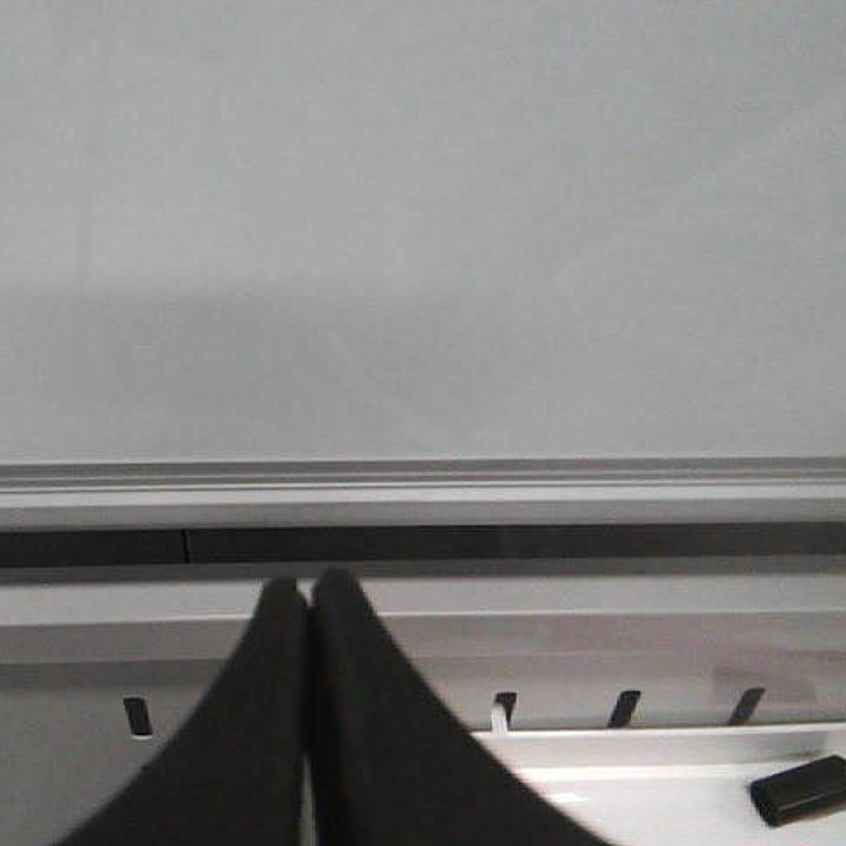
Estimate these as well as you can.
In this image, is the black marker cap seen at (804,790) less than 4 inches from the tips of the fingers? (Y/N) N
